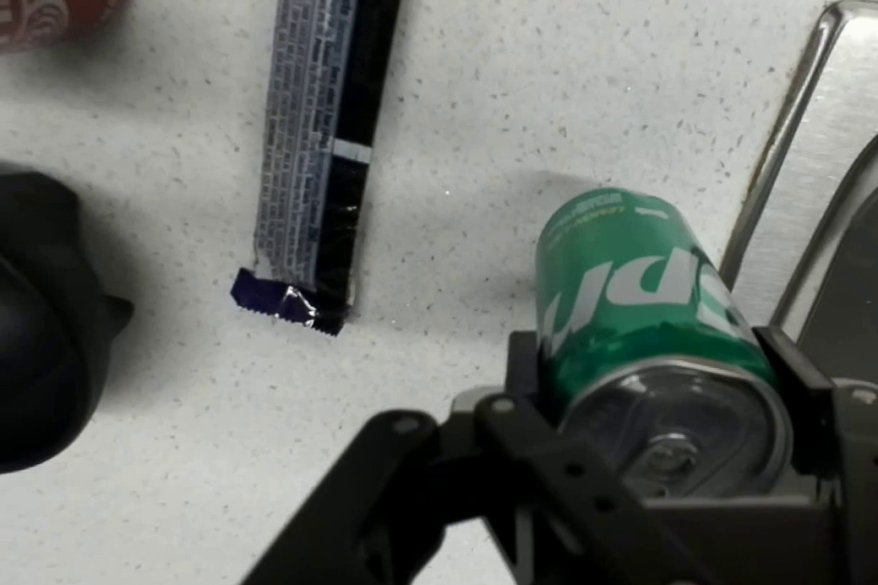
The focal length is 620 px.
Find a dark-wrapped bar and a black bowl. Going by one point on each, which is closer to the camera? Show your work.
Dark-wrapped bar: at (316, 143), depth ~ 21.4 cm
Black bowl: at (35, 338), depth ~ 23.6 cm
Compare the depths: 21.4 < 23.6
Closer to the camera: dark-wrapped bar
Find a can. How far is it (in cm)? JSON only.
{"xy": [635, 279], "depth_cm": 14.5}
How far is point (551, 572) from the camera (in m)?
0.086
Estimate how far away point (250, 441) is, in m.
0.307
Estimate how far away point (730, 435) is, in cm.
13.0
